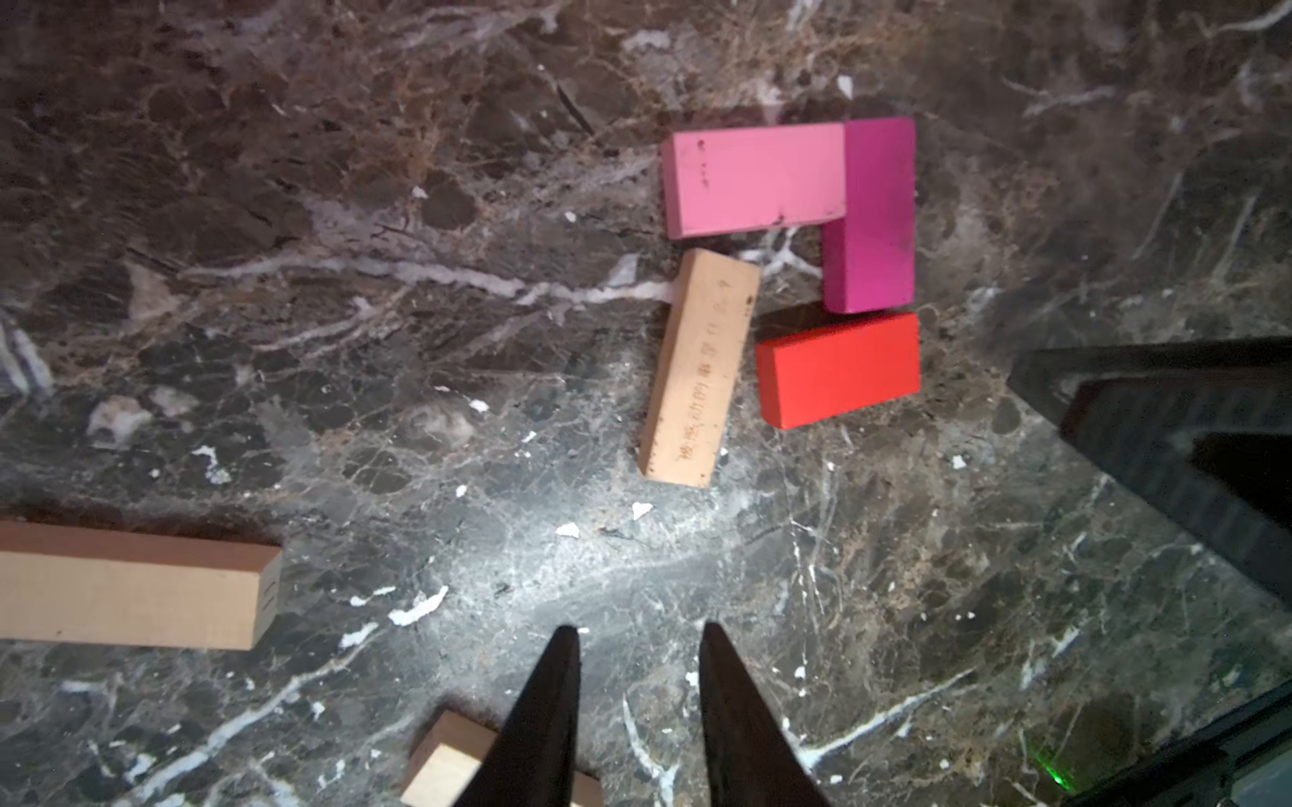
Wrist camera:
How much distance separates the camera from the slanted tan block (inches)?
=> 6.1 in.
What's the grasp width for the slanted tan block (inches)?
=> 1.1 in.
